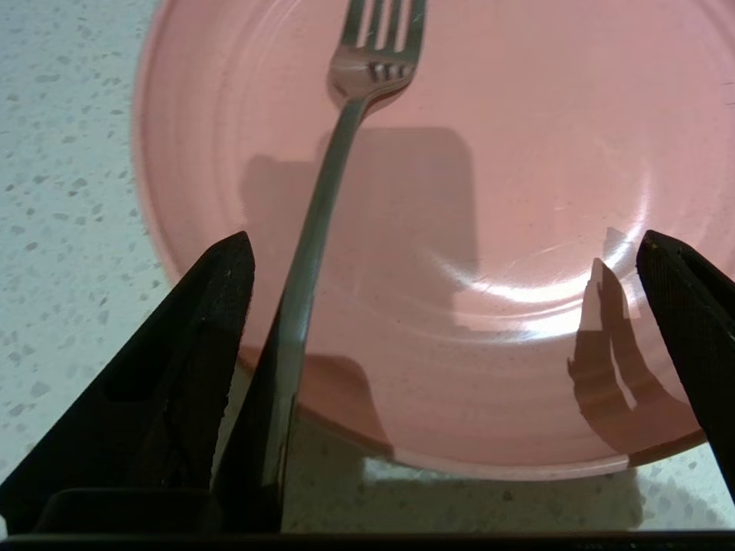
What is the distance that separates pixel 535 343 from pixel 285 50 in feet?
0.397

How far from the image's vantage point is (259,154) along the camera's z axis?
156 millimetres

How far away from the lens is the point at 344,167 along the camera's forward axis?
0.504ft

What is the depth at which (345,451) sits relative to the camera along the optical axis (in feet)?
0.465

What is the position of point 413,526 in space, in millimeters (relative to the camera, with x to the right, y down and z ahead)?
(12, 68, 132)

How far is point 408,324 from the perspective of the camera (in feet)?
0.460

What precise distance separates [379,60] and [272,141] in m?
0.043

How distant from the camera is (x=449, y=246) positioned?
0.476 feet

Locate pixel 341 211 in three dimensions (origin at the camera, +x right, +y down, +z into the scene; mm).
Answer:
(-8, -19, 151)

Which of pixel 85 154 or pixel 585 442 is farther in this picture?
pixel 85 154

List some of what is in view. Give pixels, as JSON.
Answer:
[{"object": "pink plate", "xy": [528, 230]}, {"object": "fork", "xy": [314, 230]}]

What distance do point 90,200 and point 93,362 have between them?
0.174ft

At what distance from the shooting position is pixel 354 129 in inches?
6.14

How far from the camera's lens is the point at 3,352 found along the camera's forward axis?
155 mm

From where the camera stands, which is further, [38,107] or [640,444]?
[38,107]

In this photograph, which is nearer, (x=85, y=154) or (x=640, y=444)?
(x=640, y=444)

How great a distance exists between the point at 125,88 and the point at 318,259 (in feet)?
0.317

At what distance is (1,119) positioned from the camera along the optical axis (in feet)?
0.589
